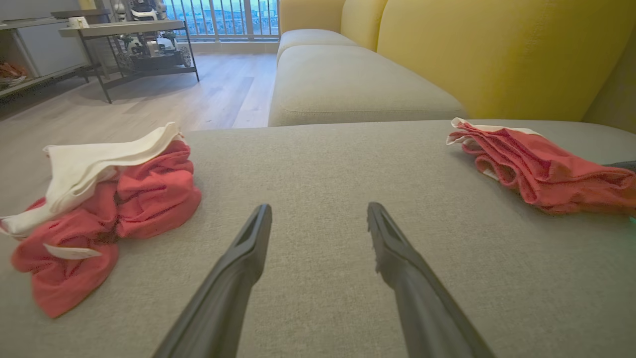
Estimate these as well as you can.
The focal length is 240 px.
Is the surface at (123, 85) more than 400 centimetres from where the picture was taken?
no
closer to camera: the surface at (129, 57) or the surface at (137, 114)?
the surface at (137, 114)
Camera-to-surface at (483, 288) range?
approx. 19 centimetres
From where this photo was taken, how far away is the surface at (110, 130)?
approx. 131 centimetres
